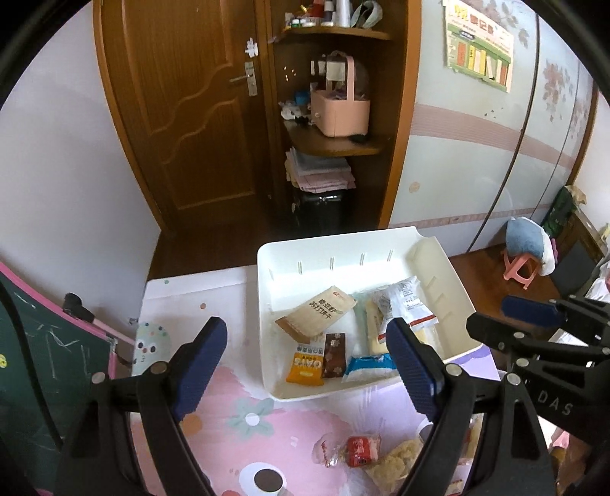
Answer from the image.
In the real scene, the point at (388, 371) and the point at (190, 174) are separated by 1399 millimeters, point to point.
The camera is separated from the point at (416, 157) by 713 millimeters.
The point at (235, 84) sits 893 millimeters from the camera.
